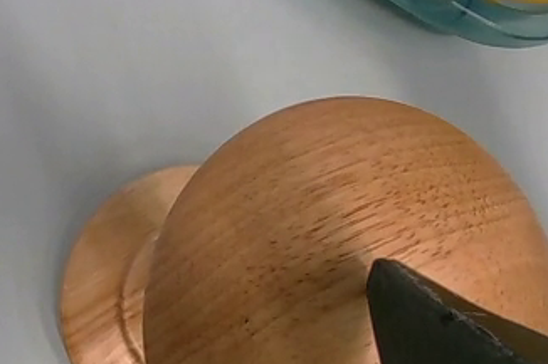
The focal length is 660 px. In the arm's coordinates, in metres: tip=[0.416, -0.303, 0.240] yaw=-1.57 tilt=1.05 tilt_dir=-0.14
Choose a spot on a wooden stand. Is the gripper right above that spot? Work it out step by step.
Wooden stand: pixel (247, 363)
Where the gripper would land: (162, 279)
Gap right in the picture ≈ 0.018 m
Gap up in the picture ≈ -0.020 m
Picture right, in the arm's axes = (cos(yaw), sin(yaw)) = (cos(-1.57), sin(-1.57)) = (0.001, -1.000)
Picture up, in the arm's axes = (-sin(yaw), cos(yaw)) = (1.000, 0.001)
Move = gap right · picture right + gap up · picture up = 0.018 · (0.001, -1.000) + (-0.020) · (1.000, 0.001) = (-0.020, -0.018) m
Goal = tip + move = (0.416, -0.303) + (-0.020, -0.018) = (0.396, -0.321) m
Distance to move = √((-0.020)² + (-0.018)²) = 0.027 m
Lined up (within 0.02 m)? 0.027 ≥ 0.02, so no
